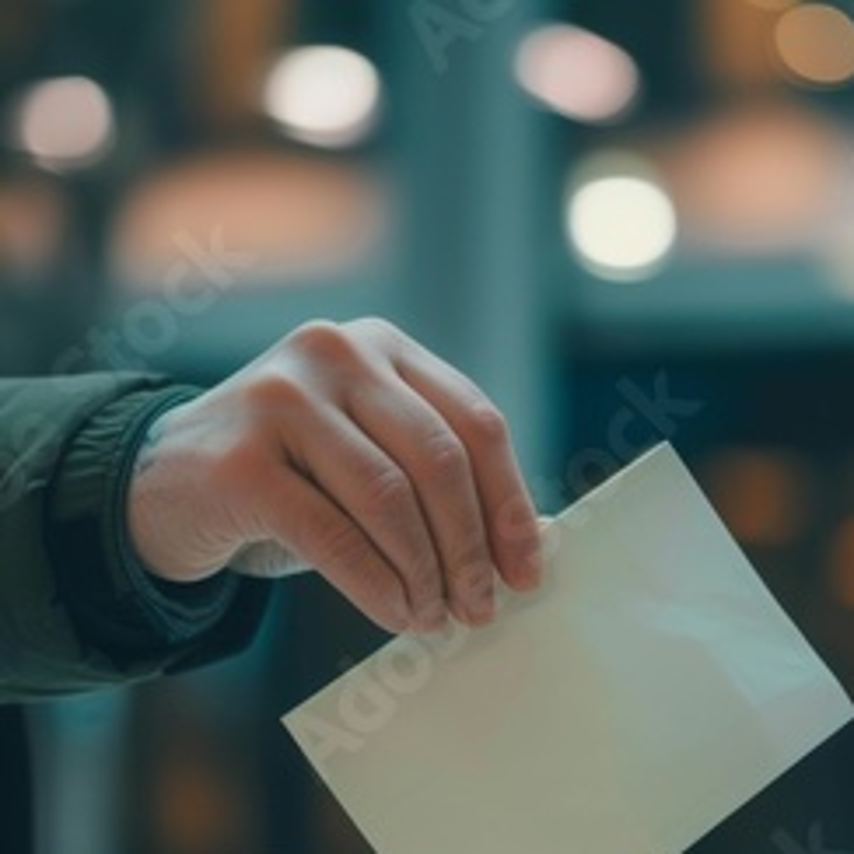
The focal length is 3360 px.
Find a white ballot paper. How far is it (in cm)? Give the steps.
Pixel: (579, 712)
Endpoints: (369, 838), (775, 600)
Size in pixels = sqrt((775 - 369)^2 + (838 - 600)^2) = 471 px
True size: about 14.0 cm
Distance from the camera = focal length * true size / size in pixels = 3360 * 14.0 / 471 = 99.9 cm
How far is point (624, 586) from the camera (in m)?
1.002
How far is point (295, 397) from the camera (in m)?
1.007
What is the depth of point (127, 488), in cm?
105.2
